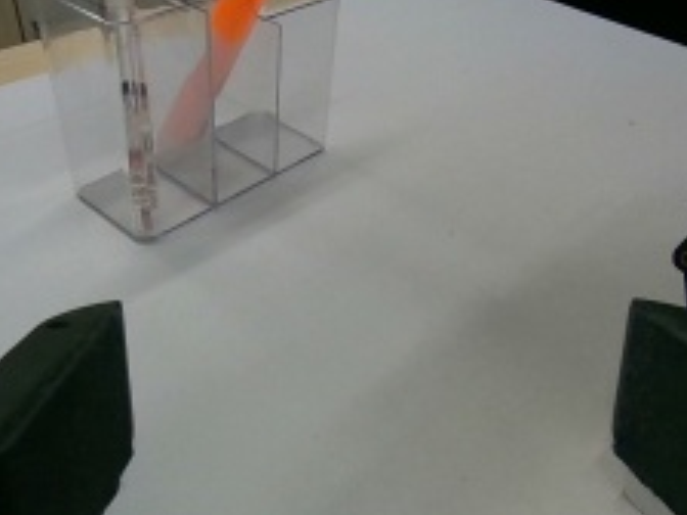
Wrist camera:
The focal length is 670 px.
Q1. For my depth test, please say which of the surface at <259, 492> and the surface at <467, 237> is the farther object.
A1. surface at <467, 237>

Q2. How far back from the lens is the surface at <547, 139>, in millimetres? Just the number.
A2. 408

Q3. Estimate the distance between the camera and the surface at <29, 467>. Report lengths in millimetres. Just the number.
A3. 66

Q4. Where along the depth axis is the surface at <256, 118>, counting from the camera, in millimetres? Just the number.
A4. 314

